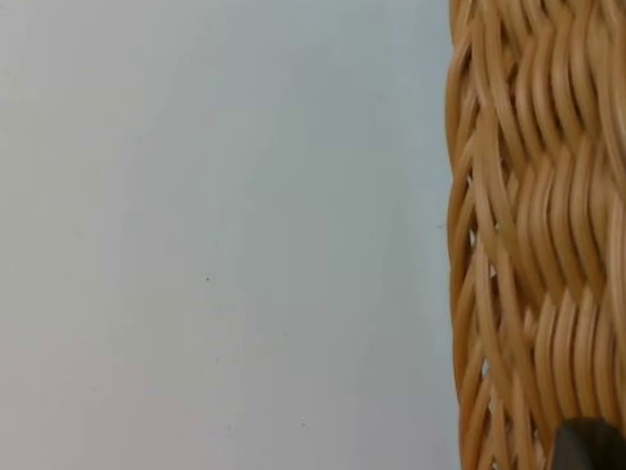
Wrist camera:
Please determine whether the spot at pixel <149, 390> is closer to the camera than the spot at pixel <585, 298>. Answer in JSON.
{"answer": false}
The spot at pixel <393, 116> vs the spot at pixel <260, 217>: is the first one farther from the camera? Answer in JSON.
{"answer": true}
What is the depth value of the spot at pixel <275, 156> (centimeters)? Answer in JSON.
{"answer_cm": 34.6}
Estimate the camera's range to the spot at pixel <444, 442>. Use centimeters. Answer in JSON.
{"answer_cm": 34.5}
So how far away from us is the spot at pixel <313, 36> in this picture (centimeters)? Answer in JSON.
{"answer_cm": 37.7}
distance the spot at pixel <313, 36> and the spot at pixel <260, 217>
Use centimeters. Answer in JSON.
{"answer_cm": 10.0}
